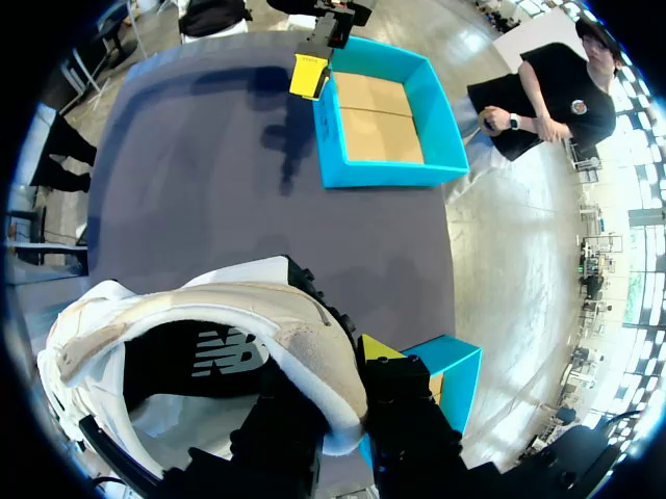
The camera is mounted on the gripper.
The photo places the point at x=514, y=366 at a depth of 213 centimetres.
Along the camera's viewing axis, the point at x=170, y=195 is 33 centimetres out.
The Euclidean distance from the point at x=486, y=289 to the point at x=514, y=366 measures 166 centimetres.
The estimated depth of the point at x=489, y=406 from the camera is 199 centimetres.
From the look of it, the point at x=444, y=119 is 42 centimetres from the camera.
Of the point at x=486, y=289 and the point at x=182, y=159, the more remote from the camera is the point at x=486, y=289.
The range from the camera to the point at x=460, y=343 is 48 centimetres.
